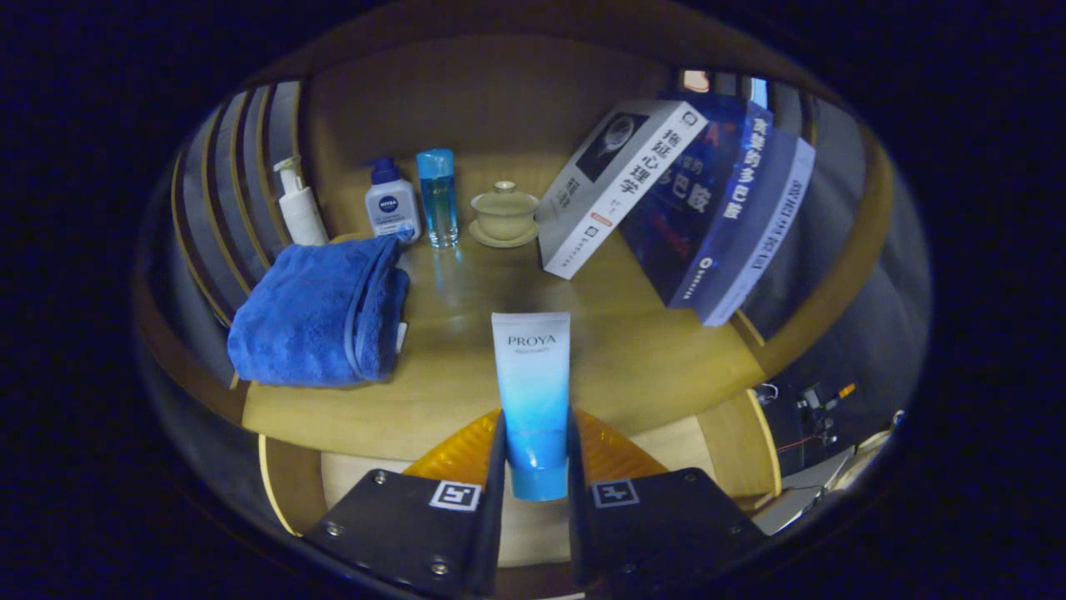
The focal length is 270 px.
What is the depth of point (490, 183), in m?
0.343
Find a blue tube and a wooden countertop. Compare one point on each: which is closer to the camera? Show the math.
Blue tube: at (531, 392), depth ~ 12.3 cm
Wooden countertop: at (650, 358), depth ~ 22.3 cm
Depths: 12.3 < 22.3
Answer: blue tube
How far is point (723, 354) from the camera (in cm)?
23.0
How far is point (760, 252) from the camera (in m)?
0.176
